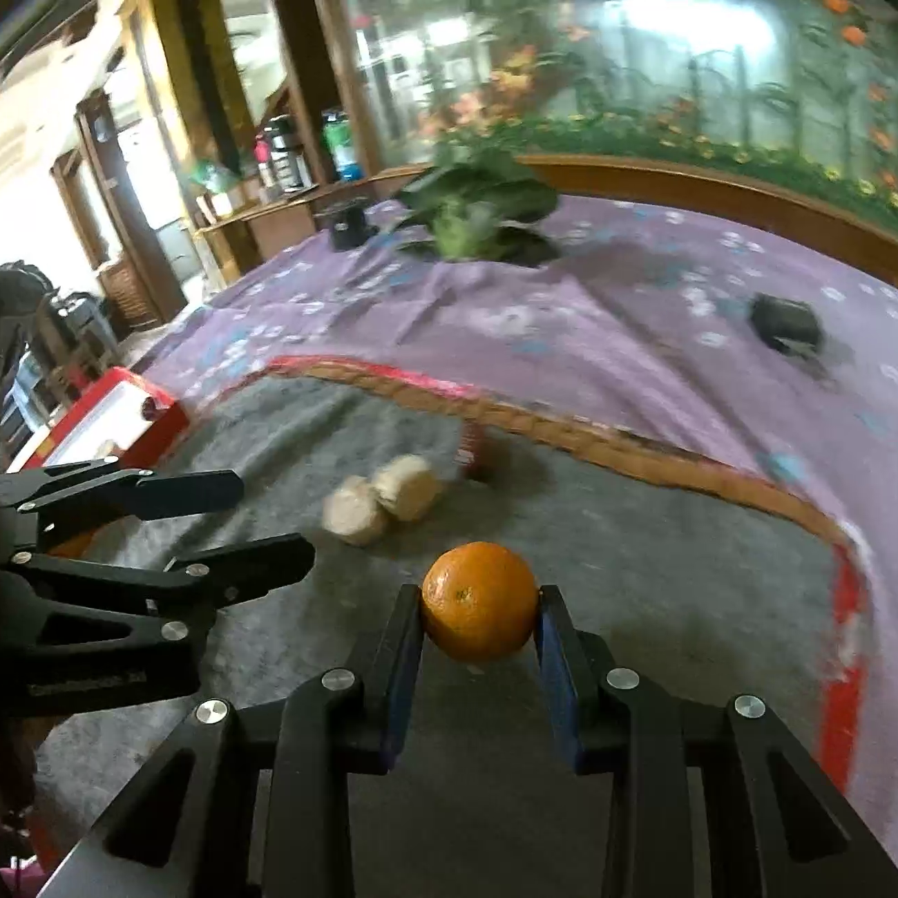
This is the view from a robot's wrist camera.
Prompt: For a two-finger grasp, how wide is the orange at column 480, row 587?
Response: Width-wise, the orange at column 480, row 587 comes in at 3.1 centimetres.

